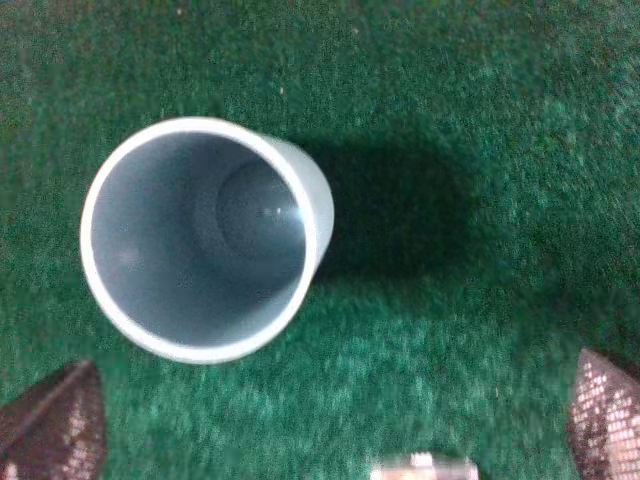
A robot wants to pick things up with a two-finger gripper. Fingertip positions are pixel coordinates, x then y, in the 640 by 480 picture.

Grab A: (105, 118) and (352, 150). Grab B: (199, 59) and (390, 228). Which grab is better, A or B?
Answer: A

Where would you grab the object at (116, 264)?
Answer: [[159, 115], [274, 346]]

